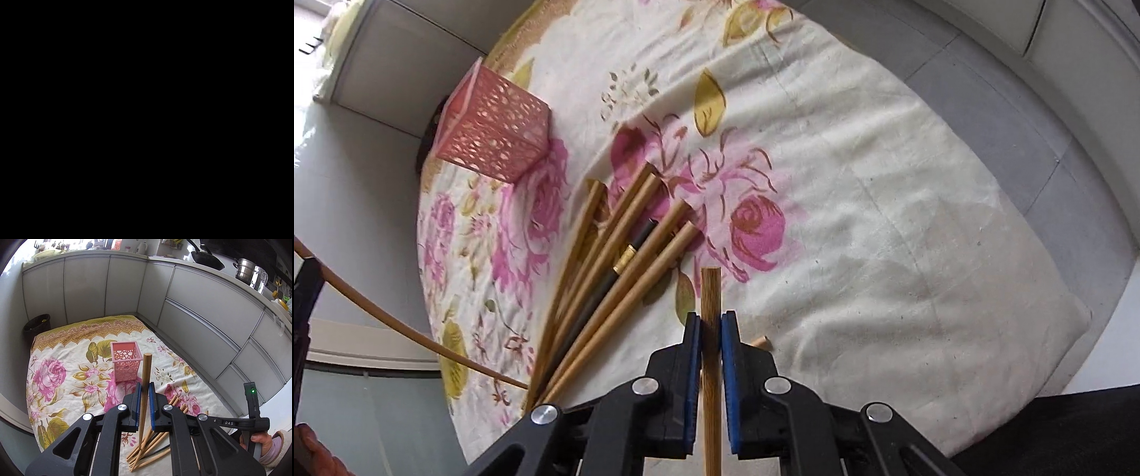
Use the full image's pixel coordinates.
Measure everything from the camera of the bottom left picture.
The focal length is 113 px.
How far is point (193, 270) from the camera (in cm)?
57.2
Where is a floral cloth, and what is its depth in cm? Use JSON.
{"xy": [60, 377], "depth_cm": 28.8}
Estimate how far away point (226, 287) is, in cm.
45.7
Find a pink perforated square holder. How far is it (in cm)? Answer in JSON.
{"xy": [126, 362], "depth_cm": 27.8}
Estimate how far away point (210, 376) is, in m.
0.766
